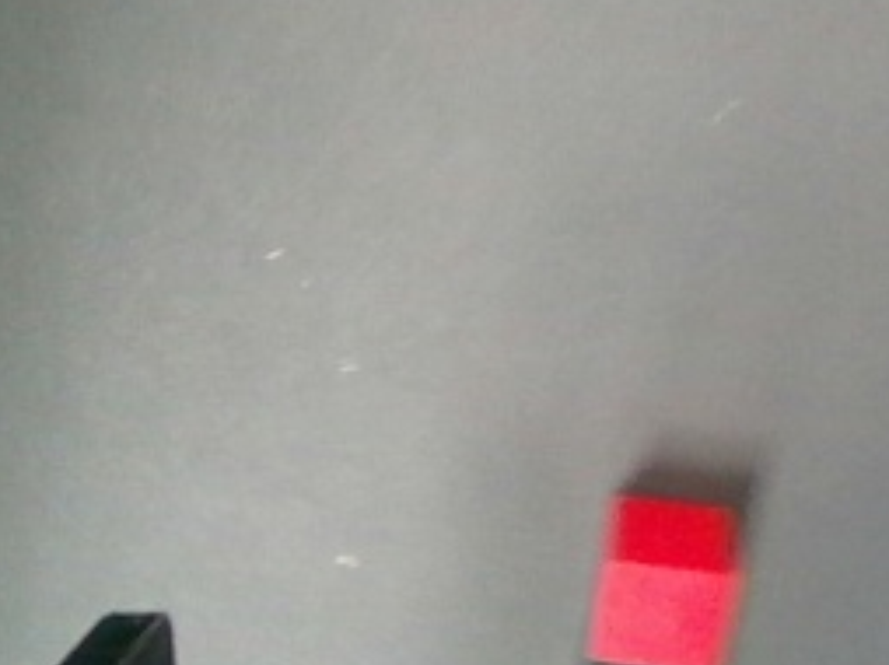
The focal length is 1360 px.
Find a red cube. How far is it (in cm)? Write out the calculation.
Position in the image: (670, 582)
Edge pixels: (599, 574), (737, 597)
Apparent size = sqrt((737 - 599)**2 + (597 - 574)**2) = 140 px
Real size ~ 4.0 cm
Depth = focal length * real size / apparent size = 1360 * 4.0 / 140 = 38.9 cm
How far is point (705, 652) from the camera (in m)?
0.40
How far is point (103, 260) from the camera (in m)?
0.38
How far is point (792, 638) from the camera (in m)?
0.43
